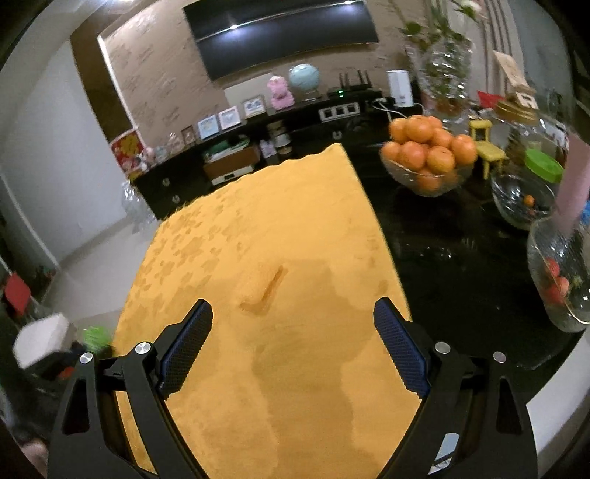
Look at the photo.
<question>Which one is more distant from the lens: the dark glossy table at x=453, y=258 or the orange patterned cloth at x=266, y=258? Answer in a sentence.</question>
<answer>The more distant is the orange patterned cloth.</answer>
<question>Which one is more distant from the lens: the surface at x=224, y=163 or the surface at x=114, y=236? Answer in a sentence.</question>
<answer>The more distant is the surface at x=114, y=236.</answer>
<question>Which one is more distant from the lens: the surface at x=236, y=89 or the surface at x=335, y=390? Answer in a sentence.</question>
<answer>The more distant is the surface at x=236, y=89.</answer>
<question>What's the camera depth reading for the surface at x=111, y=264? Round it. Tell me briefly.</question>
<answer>Approximately 1.4 m.</answer>
